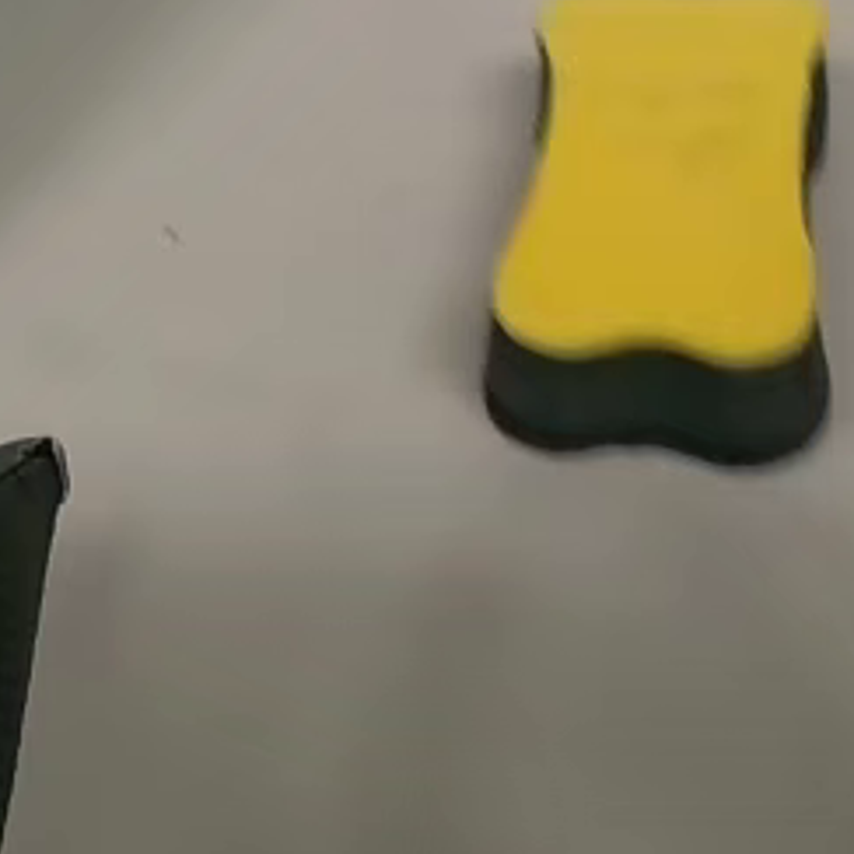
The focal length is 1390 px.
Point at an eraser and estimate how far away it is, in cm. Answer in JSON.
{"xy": [659, 222], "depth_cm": 14.5}
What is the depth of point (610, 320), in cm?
13.7
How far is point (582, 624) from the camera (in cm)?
13.1
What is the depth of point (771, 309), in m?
0.14
